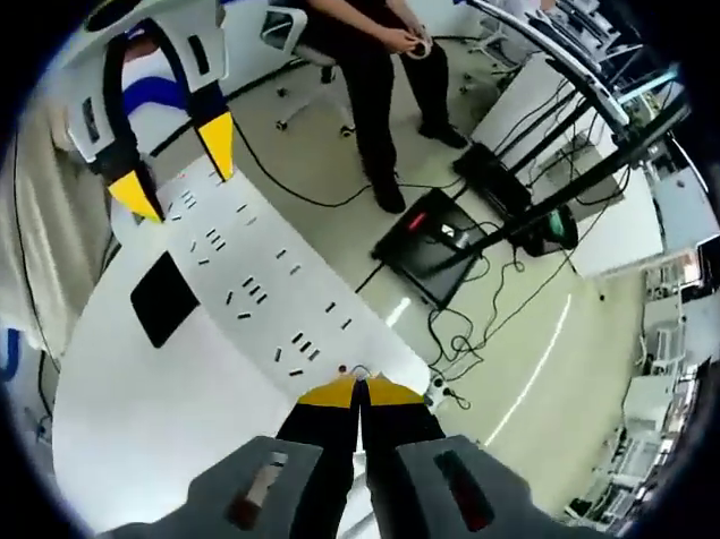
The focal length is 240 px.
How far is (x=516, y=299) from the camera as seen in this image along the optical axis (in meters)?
1.005

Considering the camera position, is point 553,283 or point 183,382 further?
point 553,283

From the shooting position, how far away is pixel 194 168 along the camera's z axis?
134mm

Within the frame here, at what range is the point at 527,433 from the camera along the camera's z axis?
857mm

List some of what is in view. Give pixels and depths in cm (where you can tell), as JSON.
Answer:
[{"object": "power strip", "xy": [259, 292], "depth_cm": 12.3}, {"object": "seated person", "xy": [372, 42]}]

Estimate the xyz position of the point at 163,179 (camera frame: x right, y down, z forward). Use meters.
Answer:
(-1.050, -0.487, 0.887)

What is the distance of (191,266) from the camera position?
0.385 ft

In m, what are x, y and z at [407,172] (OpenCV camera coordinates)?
(0.232, -0.474, 1.083)

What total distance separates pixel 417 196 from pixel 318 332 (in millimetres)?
1048

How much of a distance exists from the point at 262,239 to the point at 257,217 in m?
0.015

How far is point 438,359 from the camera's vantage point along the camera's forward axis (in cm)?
88.4

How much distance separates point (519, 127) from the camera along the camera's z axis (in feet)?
2.910

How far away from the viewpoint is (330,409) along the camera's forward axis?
0.250 ft

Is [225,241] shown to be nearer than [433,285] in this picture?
Yes

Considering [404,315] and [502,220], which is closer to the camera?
[404,315]

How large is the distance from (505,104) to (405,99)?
64.6 centimetres

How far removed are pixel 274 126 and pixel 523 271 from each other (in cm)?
151.4

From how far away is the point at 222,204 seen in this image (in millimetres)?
132
